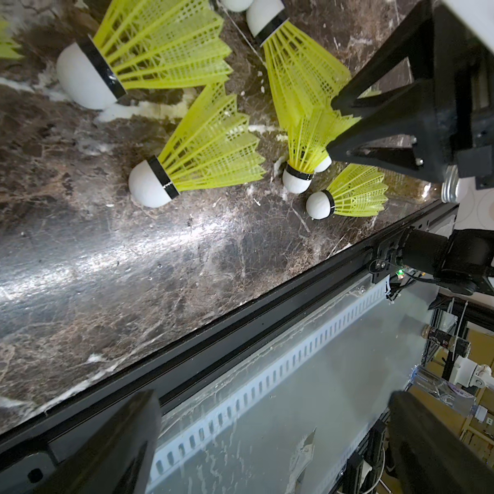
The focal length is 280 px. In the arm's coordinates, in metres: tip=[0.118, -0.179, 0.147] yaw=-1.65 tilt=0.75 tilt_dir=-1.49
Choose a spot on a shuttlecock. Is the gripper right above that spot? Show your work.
Shuttlecock: pixel (157, 47)
Spot straight below the gripper: (135, 268)
Gap right in the picture ≈ 0.016 m
Gap up in the picture ≈ 0.118 m
Picture right, in the arm's axes = (cos(yaw), sin(yaw)) = (cos(-1.65), sin(-1.65)) = (-0.079, -0.997)
Picture up, in the arm's axes = (-sin(yaw), cos(yaw)) = (0.997, -0.079)
Move = gap right × picture right + gap up × picture up = 0.016 × (-0.079, -0.997) + 0.118 × (0.997, -0.079) = (0.116, -0.025) m
Target = tip + move = (0.118, -0.179) + (0.116, -0.025) = (0.234, -0.204) m
Distance to move = √(0.116² + (-0.025)²) = 0.119 m
Lined up (within 0.02 m)? 0.119 ≥ 0.02, so no
